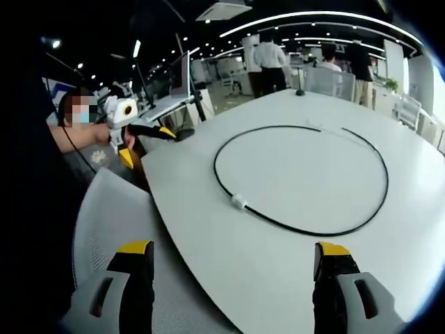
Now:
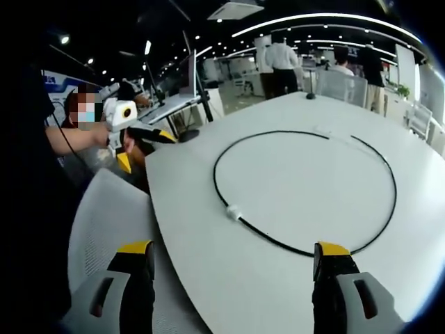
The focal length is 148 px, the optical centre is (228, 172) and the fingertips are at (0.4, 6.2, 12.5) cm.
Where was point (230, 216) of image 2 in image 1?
[235, 205]
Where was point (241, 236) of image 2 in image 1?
[247, 223]
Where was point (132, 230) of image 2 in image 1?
[135, 228]
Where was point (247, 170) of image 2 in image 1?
[247, 163]
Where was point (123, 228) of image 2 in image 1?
[127, 226]
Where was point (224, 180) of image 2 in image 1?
[225, 173]
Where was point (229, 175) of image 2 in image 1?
[229, 168]
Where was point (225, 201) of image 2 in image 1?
[229, 191]
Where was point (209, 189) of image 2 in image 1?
[211, 182]
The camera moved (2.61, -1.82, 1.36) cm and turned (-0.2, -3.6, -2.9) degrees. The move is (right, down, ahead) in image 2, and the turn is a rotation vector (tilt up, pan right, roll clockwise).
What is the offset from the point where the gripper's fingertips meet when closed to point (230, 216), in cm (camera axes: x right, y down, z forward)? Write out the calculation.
Match in image 1: (235, 205)
Lens distortion: small
Without the rotation = (235, 205) rotated by (0.2, 3.6, 2.9) degrees = (243, 205)
Parallax in x = 243 − 230 = 13 px
Pixels from centre = 243 − 228 = 15 px
Depth = (focal length × move right − pixels from centre × move ahead) ÷ parallax = (148 × 2.61 − 15 × 1.36) ÷ 13 = (386.28 − 20.4) ÷ 13 = 365.88 ÷ 13 = 28.1 cm
Right of the camera ≈ 0.3 cm
Down from the camera ≈ 8.7 cm
Offset = (right, down, depth) − fingertips = (0.3, 8.7, 28.1) − (0.4, 6.2, 12.5) = (-0.1, 2.5, 15.6) cm
Between the fingers? no
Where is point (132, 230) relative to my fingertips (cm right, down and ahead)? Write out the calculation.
Match in image 1: (135, 228)
Lens distortion: too large to triangulate
Depth by eye ≈ 26.1 cm
Right of the camera ≈ -21.6 cm
Down from the camera ≈ 13.1 cm
Offset = (right, down, depth) − fingertips = (-21.6, 13.1, 26.1) − (0.4, 6.2, 12.5) = (-22.0, 6.9, 13.6) cm
Between the fingers? no
